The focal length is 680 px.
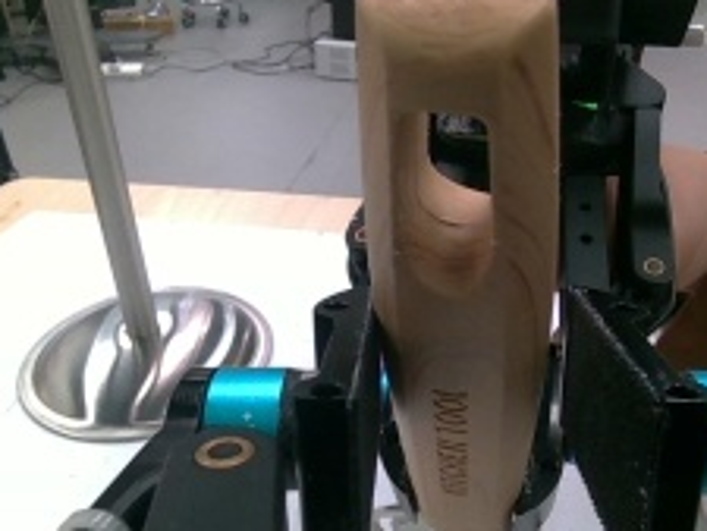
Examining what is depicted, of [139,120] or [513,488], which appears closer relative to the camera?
[513,488]

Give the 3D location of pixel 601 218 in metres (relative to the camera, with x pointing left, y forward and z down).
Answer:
(-0.066, 0.178, -0.012)

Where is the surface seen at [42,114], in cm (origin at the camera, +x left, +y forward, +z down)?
(115.8, 267.6, -56.0)

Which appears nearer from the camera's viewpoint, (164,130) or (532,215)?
(532,215)

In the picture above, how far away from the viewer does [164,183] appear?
6.891ft

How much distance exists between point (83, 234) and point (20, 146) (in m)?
2.085

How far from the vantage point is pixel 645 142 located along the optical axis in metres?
0.182

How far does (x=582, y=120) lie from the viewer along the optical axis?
7.18 inches

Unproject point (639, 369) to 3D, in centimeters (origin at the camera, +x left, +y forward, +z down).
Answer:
(-3.2, 7.3, 1.2)

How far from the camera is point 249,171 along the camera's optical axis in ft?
7.124

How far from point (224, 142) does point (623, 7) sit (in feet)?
7.563

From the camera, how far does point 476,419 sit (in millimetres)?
93

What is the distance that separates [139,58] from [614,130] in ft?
11.117

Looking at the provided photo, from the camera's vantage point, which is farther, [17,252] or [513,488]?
[17,252]

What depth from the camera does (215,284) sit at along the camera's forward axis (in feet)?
1.625

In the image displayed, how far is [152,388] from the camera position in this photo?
388 mm

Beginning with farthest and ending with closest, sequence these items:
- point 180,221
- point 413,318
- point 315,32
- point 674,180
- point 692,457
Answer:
point 315,32, point 180,221, point 674,180, point 413,318, point 692,457

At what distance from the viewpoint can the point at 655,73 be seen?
303.3 centimetres

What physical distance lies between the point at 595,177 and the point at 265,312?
1.020ft

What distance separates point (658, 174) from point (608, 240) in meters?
0.023

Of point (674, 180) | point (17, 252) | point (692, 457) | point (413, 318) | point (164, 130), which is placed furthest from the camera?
point (164, 130)

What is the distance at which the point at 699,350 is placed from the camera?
10.50 inches

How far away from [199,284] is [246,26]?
3595mm
